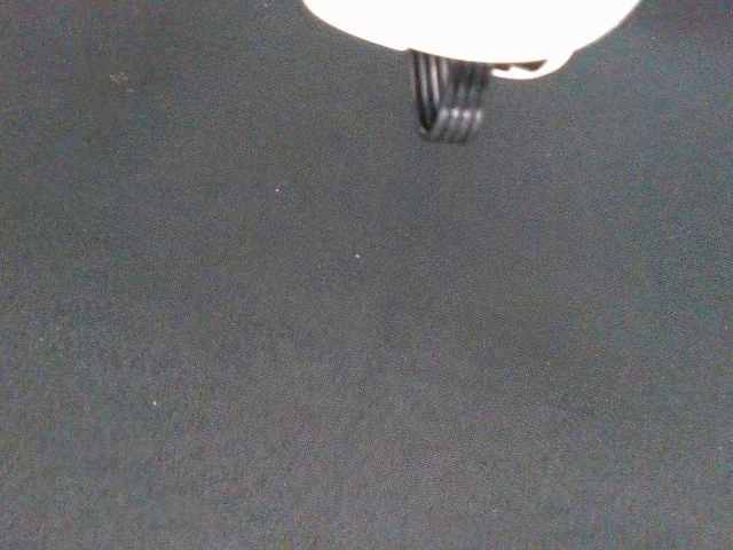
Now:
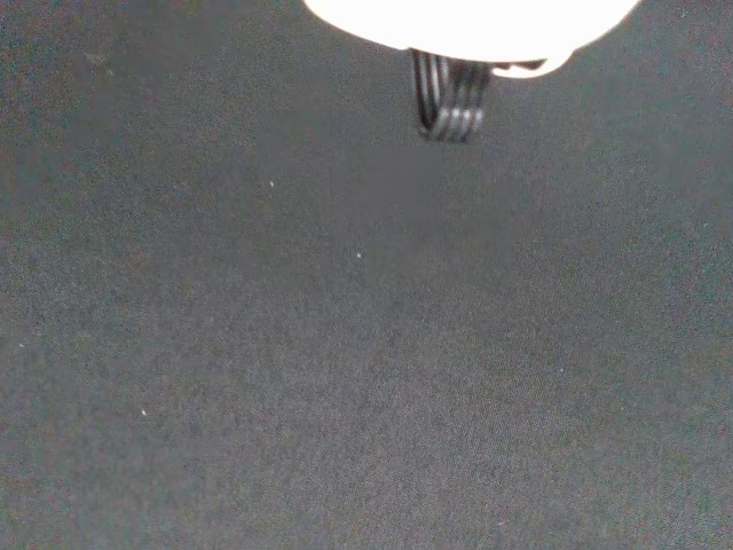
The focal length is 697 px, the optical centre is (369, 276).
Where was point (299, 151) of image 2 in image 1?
[302, 159]
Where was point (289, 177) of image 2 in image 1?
[292, 183]
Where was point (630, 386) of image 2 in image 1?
[614, 379]
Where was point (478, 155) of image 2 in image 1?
[466, 162]
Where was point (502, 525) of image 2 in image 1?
[494, 512]
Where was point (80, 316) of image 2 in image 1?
[98, 312]
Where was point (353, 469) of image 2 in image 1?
[352, 457]
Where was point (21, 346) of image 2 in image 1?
[43, 340]
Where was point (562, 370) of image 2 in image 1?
[549, 363]
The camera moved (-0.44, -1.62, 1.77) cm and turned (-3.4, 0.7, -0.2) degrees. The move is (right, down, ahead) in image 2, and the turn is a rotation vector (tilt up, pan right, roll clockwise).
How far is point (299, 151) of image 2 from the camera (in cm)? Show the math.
Same point in image 1: (302, 159)
Lens distortion: small
Without the rotation = (302, 159) rotated by (3.4, -0.7, 0.2) degrees = (293, 116)
Shift in y = 116 - 151 = -35 px
Pixels from centre = 116 - 276 = -160 px
Depth = (focal length × move down - pixels from centre × move ahead) / shift = (697 × (-1.62) - (-160) × 1.77) / (-35) = (-1129.14 - (-283.2)) / (-35) = -845.94 / (-35) = 24.2 cm
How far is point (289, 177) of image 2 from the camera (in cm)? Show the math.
Same point in image 1: (292, 183)
Lens distortion: small
Without the rotation = (292, 183) rotated by (3.4, -0.7, 0.2) degrees = (283, 140)
Shift in y = 140 - 177 = -37 px
Pixels from centre = 140 - 276 = -136 px
Depth = (focal length × move down - pixels from centre × move ahead) / shift = (697 × (-1.62) - (-136) × 1.77) / (-37) = (-1129.14 - (-240.72)) / (-37) = -888.42 / (-37) = 24.0 cm
